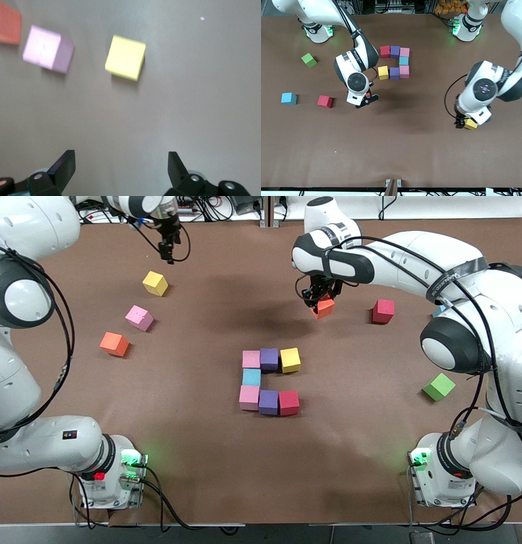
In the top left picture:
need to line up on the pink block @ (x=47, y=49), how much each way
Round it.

About 6 inches to the left and 6 inches up.

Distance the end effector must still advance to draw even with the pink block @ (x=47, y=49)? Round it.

Still 5 inches.

